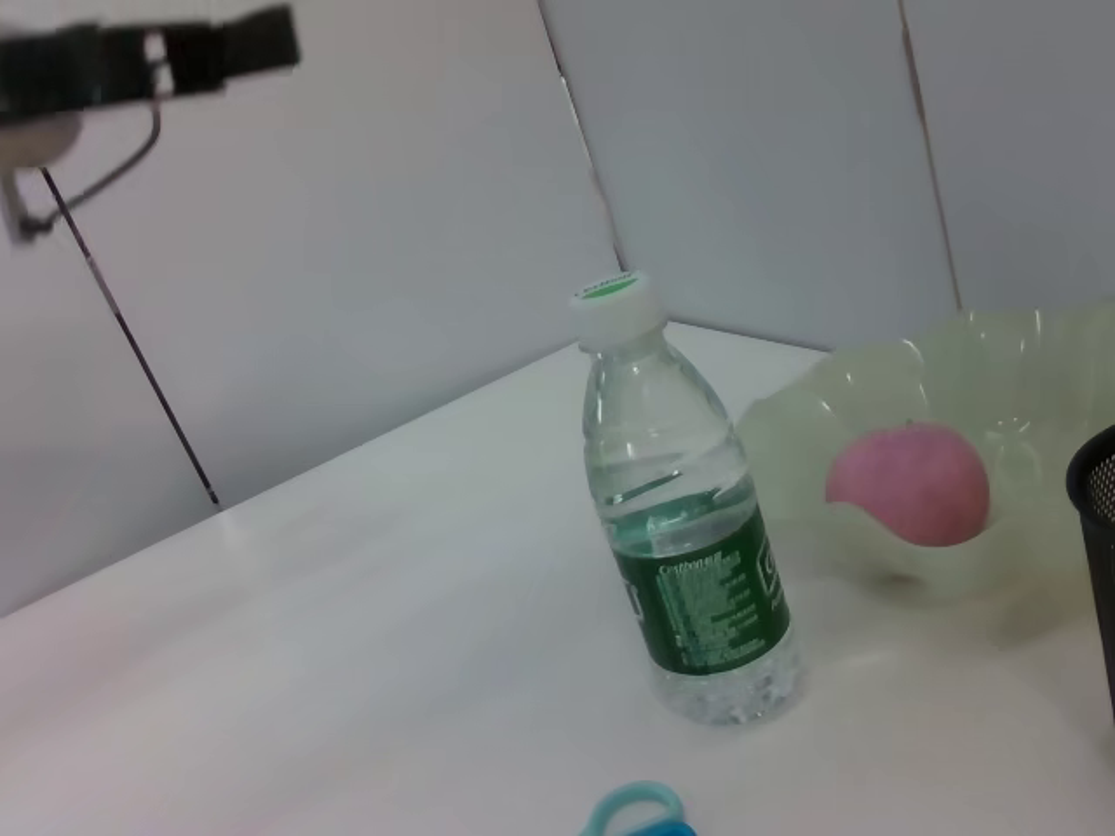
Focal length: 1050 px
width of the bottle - 5.8 cm
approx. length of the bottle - 18.0 cm
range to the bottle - 38.1 cm
